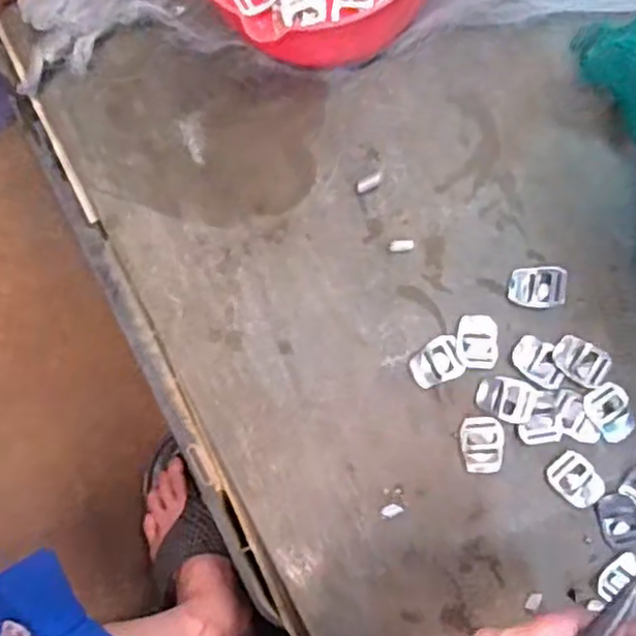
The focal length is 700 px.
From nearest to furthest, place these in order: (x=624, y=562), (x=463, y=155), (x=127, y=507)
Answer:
(x=624, y=562), (x=463, y=155), (x=127, y=507)

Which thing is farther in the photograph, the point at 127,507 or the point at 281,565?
the point at 127,507

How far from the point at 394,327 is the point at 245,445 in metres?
0.140

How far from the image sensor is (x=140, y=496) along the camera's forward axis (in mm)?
672

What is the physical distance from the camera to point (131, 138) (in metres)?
0.567

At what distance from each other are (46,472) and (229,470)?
26.8cm

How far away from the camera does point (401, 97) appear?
0.533 m

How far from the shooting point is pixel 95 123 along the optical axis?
576 millimetres

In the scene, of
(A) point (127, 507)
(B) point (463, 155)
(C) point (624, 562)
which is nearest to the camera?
(C) point (624, 562)

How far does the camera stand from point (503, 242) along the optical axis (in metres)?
0.512

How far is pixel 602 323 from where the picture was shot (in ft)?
1.610

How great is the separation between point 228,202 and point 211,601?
1.059 feet

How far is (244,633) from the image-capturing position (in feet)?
1.874

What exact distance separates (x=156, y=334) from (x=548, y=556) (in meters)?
0.335

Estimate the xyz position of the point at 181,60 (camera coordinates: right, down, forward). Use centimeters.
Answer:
(-10.1, -18.6, 56.0)

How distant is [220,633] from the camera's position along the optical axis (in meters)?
0.549

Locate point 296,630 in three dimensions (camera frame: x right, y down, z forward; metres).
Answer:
(-0.016, 0.234, 0.499)

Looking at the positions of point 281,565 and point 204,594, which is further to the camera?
point 204,594

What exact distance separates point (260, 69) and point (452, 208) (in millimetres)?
173

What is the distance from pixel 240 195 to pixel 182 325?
10.7cm

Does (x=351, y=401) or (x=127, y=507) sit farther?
(x=127, y=507)

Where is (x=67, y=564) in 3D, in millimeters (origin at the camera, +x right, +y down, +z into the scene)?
(-248, 247, 678)

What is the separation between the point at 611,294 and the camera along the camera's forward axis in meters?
0.493
